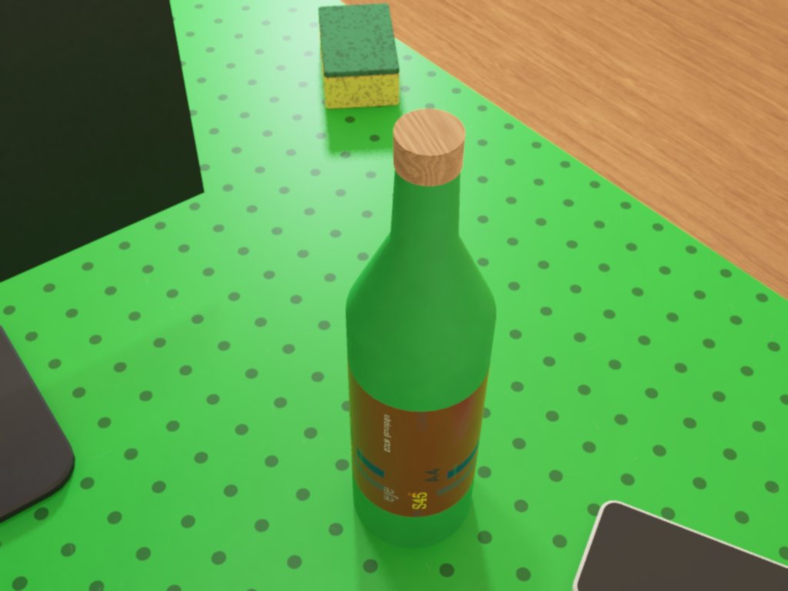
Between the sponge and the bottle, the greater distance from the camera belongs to the sponge.
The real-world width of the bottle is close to 73 millimetres.
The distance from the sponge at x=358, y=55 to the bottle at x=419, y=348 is 470 millimetres.
